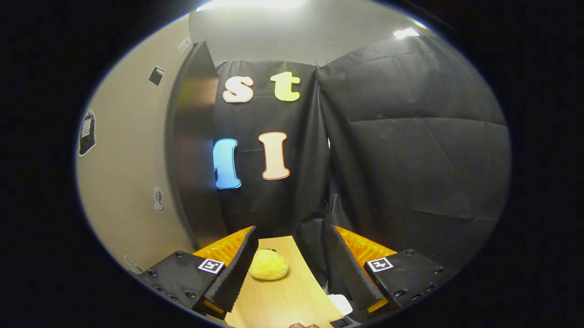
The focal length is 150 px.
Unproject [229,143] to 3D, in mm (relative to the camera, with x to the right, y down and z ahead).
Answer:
(-338, -144, 719)

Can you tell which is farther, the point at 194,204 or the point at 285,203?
the point at 285,203

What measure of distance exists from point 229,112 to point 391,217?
100.3 cm

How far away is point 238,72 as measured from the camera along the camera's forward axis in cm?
72.3

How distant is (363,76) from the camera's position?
536 millimetres

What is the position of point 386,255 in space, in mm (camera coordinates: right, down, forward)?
(69, 74, 73)

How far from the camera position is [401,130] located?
1.383 ft

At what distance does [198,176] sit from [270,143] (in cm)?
54.3

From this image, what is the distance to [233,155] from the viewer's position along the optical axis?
0.77 meters

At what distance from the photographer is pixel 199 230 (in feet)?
0.93

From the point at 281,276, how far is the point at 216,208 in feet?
1.31

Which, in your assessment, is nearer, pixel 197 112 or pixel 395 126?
pixel 197 112

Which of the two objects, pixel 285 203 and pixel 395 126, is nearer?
pixel 395 126

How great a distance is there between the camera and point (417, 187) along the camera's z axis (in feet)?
1.22

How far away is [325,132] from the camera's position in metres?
0.84

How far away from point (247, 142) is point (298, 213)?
583 millimetres

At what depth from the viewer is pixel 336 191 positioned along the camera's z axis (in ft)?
2.64
